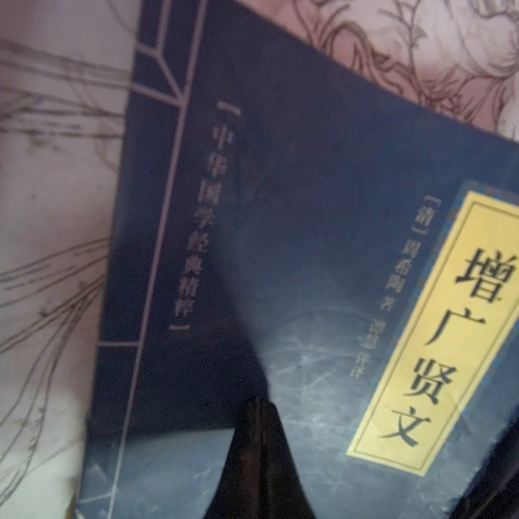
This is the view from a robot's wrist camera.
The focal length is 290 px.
Input: Which sideways direction should the gripper take to line up with the navy book?
Output: right
Input: Measured from the camera's view, what's the offset of the yellow label at (504,242) from the navy book at (359,258) in left/right, up/down and forward/back? I need it in cm.
Output: right 4.4 cm, up 0.4 cm, forward 0.3 cm
